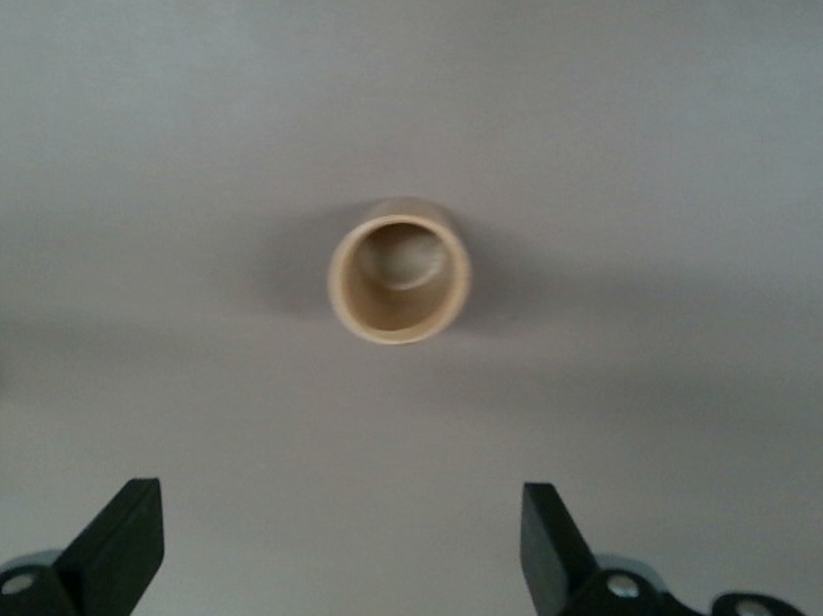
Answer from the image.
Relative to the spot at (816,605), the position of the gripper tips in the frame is higher.
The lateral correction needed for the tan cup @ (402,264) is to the right.
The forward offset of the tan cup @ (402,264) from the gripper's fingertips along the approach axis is 0.34 m.
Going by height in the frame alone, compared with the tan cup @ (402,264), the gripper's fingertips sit lower.
